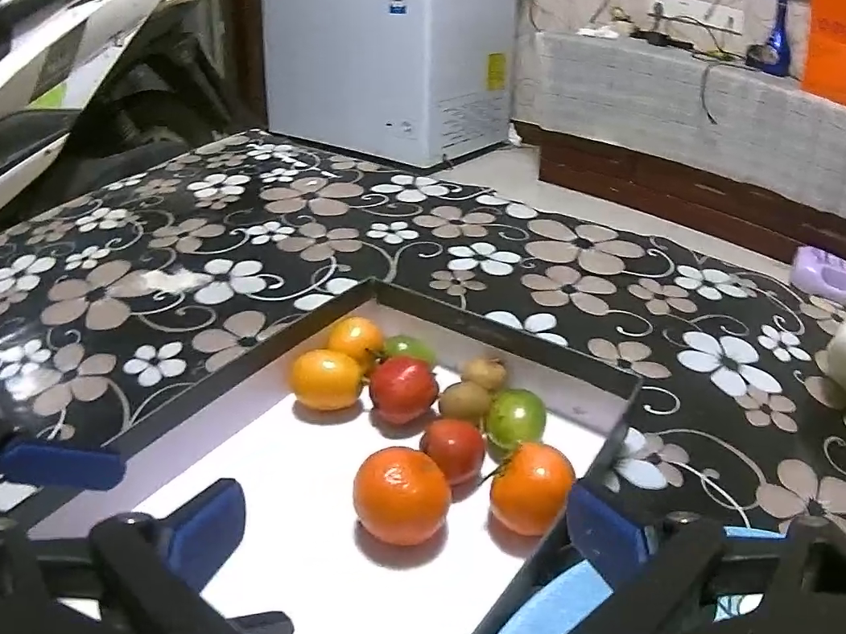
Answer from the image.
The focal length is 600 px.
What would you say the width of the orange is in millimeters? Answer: about 40 mm
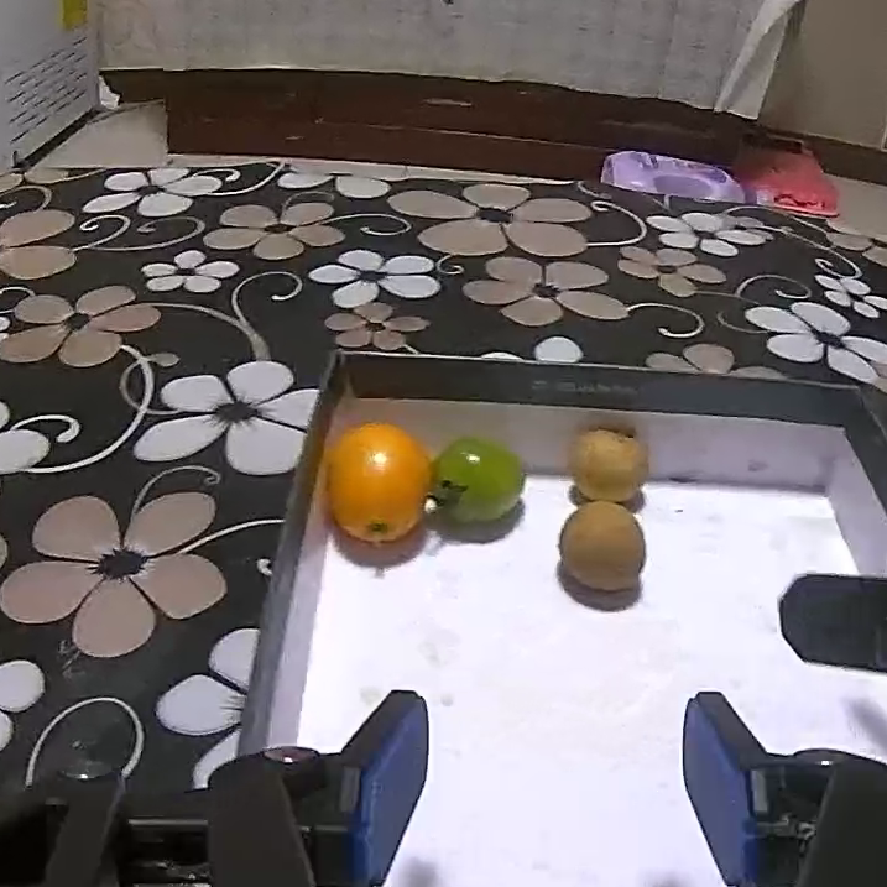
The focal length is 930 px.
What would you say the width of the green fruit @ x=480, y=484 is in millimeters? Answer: about 28 mm
